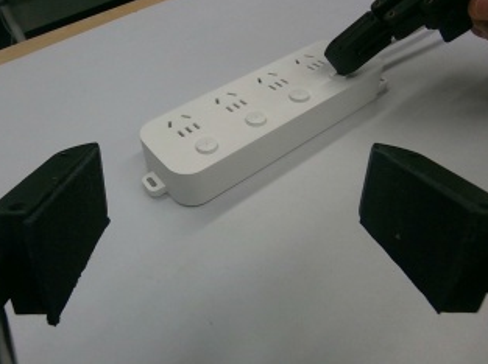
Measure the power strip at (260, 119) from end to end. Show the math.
Physical size ≈ 21.3 cm
Endpoints: (142, 179), (378, 61)
Size in the image = √((378 − 142)² + (179 − 61)²) = 264 px
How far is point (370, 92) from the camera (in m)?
0.282
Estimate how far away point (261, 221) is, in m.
0.220
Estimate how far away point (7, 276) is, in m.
0.071
